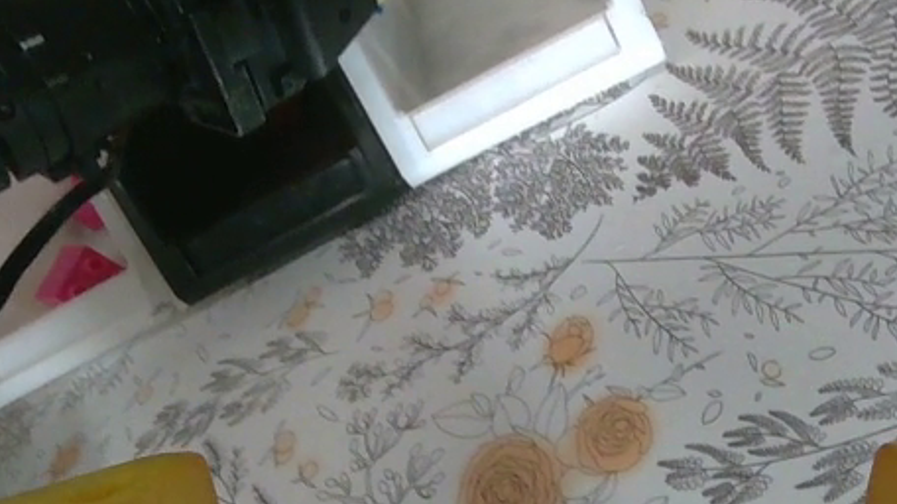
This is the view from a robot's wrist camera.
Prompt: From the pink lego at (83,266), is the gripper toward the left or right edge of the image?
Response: right

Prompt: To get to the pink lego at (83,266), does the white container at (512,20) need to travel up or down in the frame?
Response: down

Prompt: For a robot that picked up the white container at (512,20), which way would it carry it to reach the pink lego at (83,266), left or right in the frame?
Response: left

